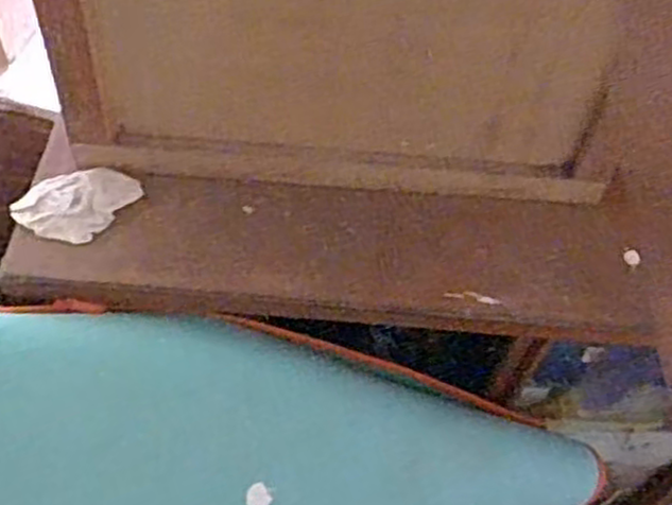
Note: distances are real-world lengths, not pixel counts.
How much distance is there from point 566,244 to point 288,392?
270mm

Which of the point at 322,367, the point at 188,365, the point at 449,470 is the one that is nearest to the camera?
the point at 188,365

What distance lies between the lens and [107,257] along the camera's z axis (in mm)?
628

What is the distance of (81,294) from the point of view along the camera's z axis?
0.624m

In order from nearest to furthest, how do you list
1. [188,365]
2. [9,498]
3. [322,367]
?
[9,498], [188,365], [322,367]

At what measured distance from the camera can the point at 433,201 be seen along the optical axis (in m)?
0.674

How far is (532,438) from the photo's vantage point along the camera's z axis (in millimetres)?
841

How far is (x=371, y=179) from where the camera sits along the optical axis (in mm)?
679

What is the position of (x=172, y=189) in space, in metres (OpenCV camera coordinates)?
(-0.133, -0.052, 0.651)

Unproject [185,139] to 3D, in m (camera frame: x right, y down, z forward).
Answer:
(-0.124, -0.094, 0.656)

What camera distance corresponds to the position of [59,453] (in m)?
0.592

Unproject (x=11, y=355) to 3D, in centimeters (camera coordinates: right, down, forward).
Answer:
(-23.2, 7.3, 58.6)

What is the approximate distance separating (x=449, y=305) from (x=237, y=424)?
0.204m

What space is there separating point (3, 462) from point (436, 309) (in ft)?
1.107

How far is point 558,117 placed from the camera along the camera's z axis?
0.590m

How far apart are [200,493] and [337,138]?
1.013ft

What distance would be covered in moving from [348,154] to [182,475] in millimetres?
292

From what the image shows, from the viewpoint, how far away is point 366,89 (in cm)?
63.8

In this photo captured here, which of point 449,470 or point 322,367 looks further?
point 449,470

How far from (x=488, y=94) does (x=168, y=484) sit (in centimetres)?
40.2

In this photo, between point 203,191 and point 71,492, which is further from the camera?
point 203,191

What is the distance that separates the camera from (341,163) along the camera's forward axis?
67.7cm
